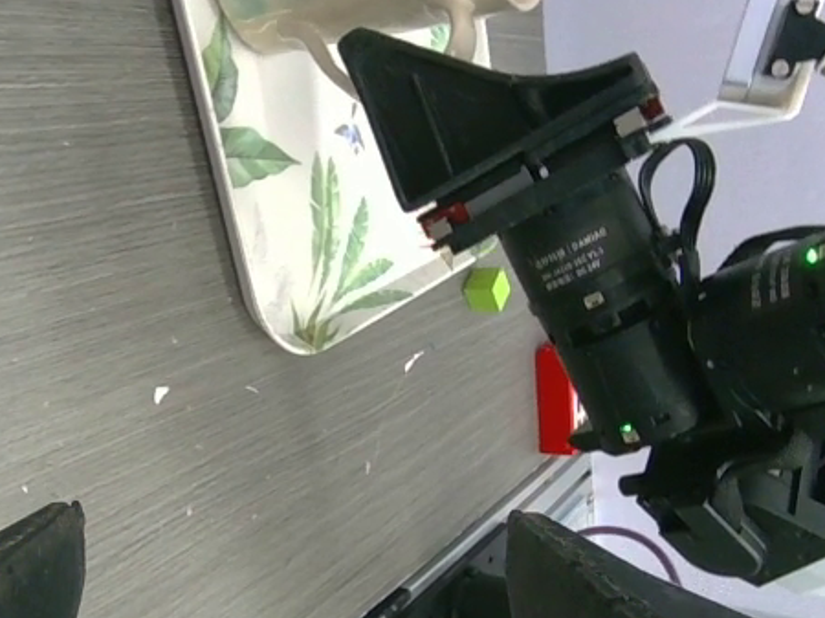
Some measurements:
Can you tell if your hand is to the right of the leaf-patterned tray @ [336, 259]? (yes/no) no
If the robot picked up the leaf-patterned tray @ [336, 259] and carried it over to the seahorse mug @ [292, 11], would it move up or down in the image? up
